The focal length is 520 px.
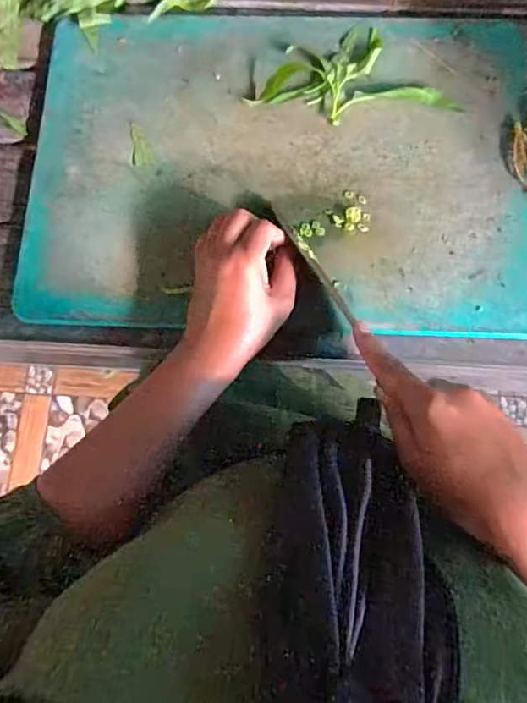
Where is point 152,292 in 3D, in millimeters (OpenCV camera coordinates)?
(-93, -54, 444)

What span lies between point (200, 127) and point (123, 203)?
0.098m

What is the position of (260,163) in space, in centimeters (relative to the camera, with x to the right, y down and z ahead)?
(-0.2, -17.0, 44.2)

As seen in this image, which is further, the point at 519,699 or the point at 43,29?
the point at 43,29

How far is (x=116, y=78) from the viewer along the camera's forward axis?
459 mm

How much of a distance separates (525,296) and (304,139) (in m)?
0.233

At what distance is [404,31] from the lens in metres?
0.438

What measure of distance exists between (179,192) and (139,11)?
0.198 metres

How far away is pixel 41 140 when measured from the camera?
45.6 centimetres

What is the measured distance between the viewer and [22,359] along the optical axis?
126.6 centimetres

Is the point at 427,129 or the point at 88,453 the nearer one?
the point at 88,453

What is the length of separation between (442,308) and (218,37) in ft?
1.072

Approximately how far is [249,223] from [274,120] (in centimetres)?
12.1

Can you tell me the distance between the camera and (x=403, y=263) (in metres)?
0.423

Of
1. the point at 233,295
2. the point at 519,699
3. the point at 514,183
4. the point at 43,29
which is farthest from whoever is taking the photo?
the point at 43,29

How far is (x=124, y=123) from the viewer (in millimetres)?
454

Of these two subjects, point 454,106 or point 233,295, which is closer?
point 233,295

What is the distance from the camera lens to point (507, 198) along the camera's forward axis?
0.419 metres

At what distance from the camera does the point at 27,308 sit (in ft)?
1.485

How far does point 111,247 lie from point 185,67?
0.600 ft

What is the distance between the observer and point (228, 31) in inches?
17.80

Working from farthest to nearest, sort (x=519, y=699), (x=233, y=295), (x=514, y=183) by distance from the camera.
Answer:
(x=514, y=183), (x=233, y=295), (x=519, y=699)

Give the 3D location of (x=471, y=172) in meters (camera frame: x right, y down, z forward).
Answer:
(0.184, -0.158, 0.423)
